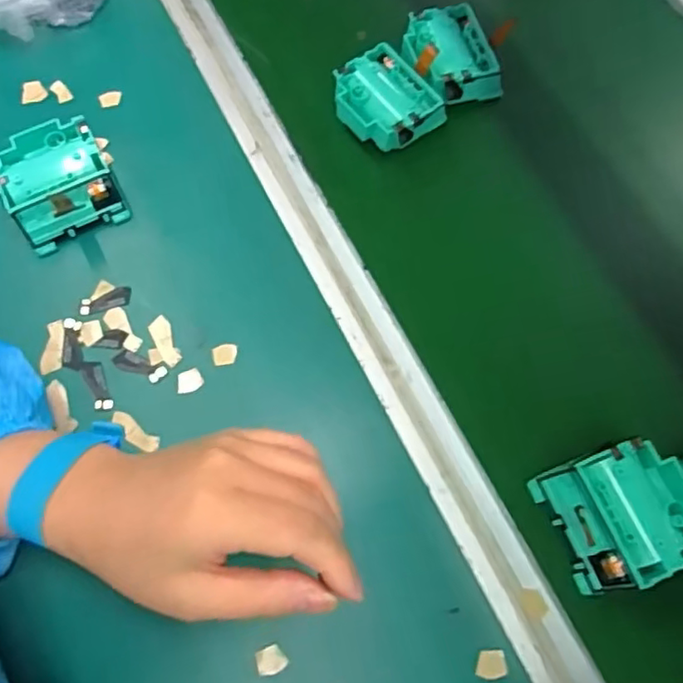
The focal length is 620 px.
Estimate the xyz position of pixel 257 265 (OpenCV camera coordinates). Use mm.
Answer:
(-63, -57, 452)

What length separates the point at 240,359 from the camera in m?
0.431

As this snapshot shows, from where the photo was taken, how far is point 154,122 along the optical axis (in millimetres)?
479

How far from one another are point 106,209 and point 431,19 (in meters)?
0.309

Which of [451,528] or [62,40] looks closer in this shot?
[451,528]

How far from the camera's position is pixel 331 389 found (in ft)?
1.421

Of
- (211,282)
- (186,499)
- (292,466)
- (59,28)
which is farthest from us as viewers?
(59,28)

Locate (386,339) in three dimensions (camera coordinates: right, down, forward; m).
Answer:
(0.031, -0.003, 0.445)

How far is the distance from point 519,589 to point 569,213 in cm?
31.1

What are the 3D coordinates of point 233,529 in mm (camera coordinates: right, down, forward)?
(-47, 78, 269)

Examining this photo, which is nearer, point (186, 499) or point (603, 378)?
point (186, 499)

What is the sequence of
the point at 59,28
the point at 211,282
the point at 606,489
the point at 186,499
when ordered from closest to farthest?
1. the point at 186,499
2. the point at 606,489
3. the point at 211,282
4. the point at 59,28

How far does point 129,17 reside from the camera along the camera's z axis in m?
0.509

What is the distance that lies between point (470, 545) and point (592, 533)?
73 millimetres

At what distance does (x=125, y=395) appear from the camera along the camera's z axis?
16.31 inches

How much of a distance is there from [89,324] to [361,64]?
0.948 ft

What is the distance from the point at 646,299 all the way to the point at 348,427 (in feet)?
0.946

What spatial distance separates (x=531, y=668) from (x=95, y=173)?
16.42 inches

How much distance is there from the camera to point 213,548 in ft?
0.885

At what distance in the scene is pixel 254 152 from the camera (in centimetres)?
47.9

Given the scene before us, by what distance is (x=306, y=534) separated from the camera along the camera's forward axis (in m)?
0.275

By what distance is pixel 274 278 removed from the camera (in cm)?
45.1

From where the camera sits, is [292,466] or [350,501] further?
[350,501]
